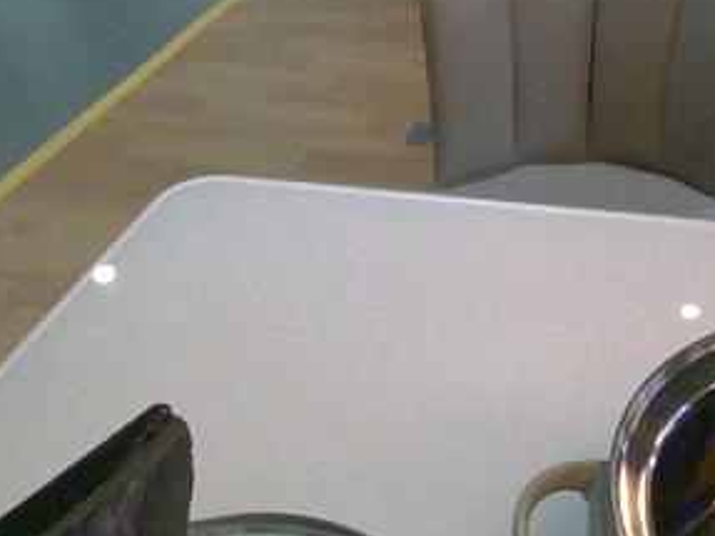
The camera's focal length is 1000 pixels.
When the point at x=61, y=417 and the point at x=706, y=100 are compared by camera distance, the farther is the point at x=706, y=100.
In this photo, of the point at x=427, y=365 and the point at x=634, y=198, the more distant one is the point at x=634, y=198.
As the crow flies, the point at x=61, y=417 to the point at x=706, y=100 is 101cm.
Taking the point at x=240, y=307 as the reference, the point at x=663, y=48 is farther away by 60cm.
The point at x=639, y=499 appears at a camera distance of 37cm.
